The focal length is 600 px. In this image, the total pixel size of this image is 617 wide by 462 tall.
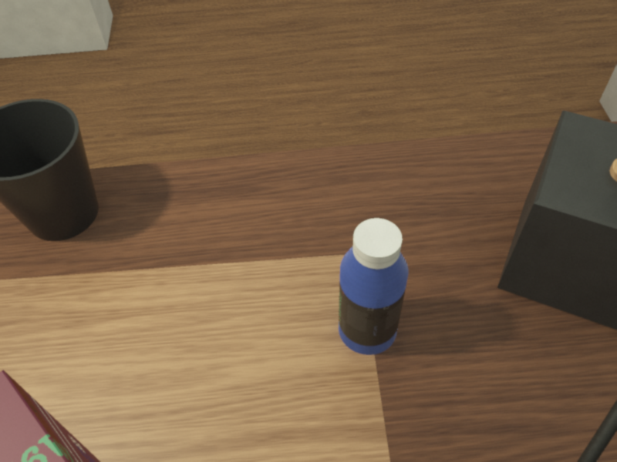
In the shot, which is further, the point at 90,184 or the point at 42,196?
the point at 90,184

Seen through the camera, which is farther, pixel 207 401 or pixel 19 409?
pixel 207 401

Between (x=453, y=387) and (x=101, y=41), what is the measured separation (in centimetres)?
155.1

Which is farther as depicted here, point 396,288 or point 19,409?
point 396,288

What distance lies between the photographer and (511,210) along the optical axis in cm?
53.2

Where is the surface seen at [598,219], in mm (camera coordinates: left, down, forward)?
(-188, -7, 385)

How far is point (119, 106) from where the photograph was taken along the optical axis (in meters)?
1.548

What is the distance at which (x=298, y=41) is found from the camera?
1.696 meters

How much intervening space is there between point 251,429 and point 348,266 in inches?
5.45

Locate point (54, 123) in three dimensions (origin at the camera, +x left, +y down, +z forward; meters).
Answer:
(0.216, -0.092, 0.507)

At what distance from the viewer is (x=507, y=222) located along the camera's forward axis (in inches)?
20.62

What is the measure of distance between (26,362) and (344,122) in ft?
3.740

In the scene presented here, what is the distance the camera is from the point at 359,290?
385mm

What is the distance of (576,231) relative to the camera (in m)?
0.399

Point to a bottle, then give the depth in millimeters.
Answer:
(372, 287), 381 millimeters

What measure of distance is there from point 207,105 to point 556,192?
125.6 cm

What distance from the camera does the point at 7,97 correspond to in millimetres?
1583

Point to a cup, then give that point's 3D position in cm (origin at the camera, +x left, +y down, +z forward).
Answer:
(52, 188), at (20.0, -3.3, 46.5)

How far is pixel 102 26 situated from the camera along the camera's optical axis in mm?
1669
